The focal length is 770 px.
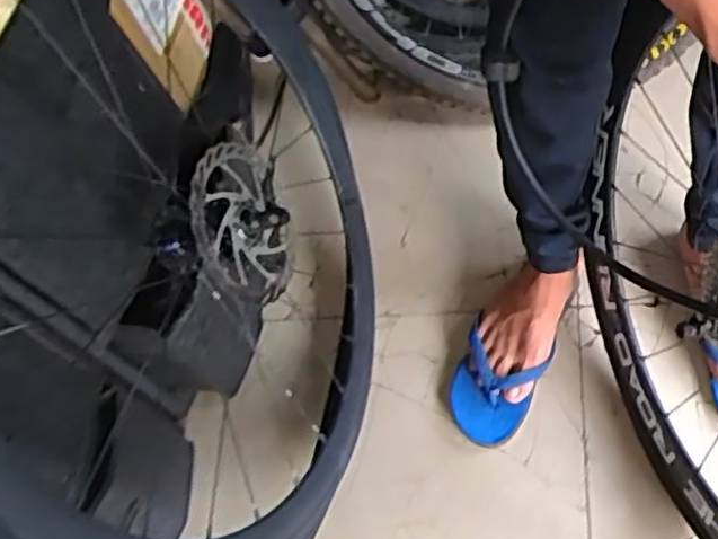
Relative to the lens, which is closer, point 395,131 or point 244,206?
point 244,206

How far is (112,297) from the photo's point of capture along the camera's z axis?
913 millimetres

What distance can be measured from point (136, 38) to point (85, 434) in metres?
0.454

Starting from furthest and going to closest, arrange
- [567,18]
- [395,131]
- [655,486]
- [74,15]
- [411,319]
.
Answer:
[395,131], [411,319], [655,486], [74,15], [567,18]

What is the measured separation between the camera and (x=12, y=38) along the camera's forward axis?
27.23 inches

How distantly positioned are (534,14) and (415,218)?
545mm

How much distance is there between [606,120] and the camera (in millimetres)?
799

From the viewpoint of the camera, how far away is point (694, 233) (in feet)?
2.933

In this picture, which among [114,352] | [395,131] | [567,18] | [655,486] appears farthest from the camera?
[395,131]

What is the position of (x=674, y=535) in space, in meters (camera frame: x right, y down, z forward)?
(0.360, 0.306, 0.835)

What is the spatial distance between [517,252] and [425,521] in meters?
0.378

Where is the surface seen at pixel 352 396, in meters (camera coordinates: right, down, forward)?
(0.002, 0.151, 0.972)

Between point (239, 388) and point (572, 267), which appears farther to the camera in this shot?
point (239, 388)

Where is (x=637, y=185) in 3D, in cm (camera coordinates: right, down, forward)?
(41.1, -12.4, 107.5)

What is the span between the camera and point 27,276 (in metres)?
0.803

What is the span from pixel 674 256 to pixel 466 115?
41.1 centimetres

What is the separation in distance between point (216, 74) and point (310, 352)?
43.5 centimetres

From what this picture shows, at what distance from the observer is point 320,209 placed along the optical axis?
1157 mm

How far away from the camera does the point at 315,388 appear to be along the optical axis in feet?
3.468

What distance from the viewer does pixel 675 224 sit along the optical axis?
1.035 metres

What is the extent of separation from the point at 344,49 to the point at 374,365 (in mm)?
465

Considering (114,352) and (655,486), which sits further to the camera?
(114,352)

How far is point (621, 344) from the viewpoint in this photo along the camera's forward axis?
894mm
